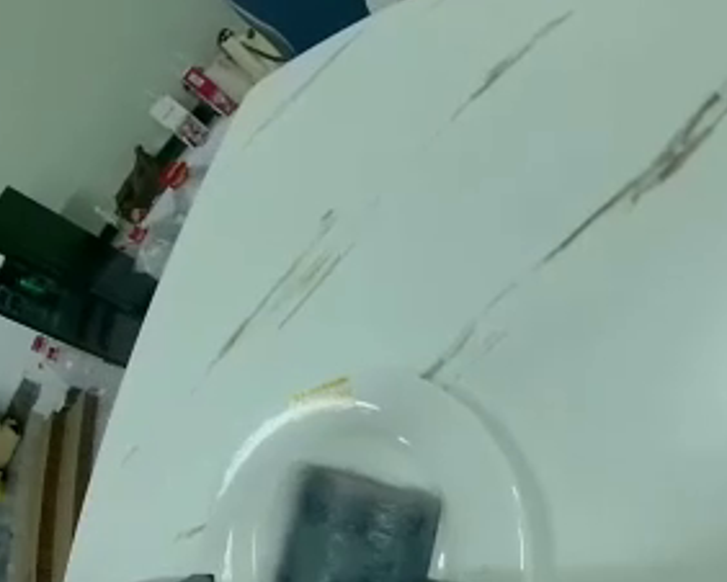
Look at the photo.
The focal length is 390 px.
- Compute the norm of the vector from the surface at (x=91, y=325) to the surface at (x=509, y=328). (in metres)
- Approximately 2.009 m
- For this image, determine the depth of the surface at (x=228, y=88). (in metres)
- Approximately 1.728 m
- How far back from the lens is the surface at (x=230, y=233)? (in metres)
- Approximately 0.338 m
